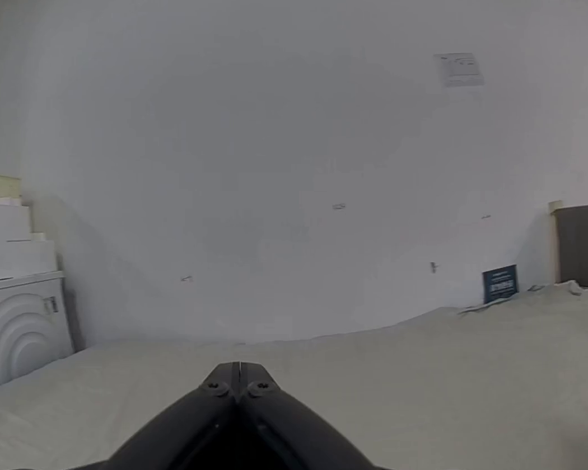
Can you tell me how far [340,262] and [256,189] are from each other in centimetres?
42.8

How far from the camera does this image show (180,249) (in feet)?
4.070

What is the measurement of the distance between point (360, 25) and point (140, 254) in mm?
1405

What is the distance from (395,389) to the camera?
25.11 inches

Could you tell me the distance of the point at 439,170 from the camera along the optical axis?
118.6 cm

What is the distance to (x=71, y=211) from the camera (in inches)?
50.23

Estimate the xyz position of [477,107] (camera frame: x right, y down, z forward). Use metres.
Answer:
(0.812, -0.531, 1.174)

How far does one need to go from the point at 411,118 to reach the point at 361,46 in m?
0.380

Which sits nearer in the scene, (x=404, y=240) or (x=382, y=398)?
(x=382, y=398)

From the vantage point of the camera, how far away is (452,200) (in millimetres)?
1183

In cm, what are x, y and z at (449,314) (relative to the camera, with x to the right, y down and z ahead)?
(58.4, 29.0, 108.4)

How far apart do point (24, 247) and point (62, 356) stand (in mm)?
507

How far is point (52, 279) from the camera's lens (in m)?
1.096

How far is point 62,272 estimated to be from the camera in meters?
1.171

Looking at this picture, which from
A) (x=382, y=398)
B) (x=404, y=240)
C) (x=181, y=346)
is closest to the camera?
(x=382, y=398)

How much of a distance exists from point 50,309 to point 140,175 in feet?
2.349

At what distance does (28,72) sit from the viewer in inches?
50.94

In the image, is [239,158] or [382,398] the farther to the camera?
[239,158]

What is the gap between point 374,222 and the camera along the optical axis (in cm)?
119.9

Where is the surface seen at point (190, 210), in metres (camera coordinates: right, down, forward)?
(-0.420, -0.099, 1.238)

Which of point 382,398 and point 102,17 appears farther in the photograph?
point 102,17

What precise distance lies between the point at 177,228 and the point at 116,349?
0.559m

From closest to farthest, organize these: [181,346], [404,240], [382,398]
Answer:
[382,398]
[181,346]
[404,240]
